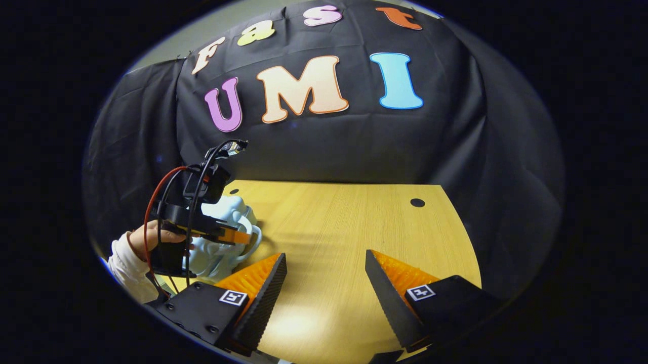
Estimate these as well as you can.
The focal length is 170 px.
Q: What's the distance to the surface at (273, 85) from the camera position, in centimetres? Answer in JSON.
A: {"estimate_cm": 53.8}
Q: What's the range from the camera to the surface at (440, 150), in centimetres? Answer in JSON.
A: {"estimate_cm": 52.9}
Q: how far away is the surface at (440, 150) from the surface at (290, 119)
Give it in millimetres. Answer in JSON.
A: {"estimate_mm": 652}
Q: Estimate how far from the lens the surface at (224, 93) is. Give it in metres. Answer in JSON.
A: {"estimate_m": 0.571}
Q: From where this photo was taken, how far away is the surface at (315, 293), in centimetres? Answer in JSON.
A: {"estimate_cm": 28.8}
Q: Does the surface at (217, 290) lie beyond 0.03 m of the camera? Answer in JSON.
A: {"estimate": true}
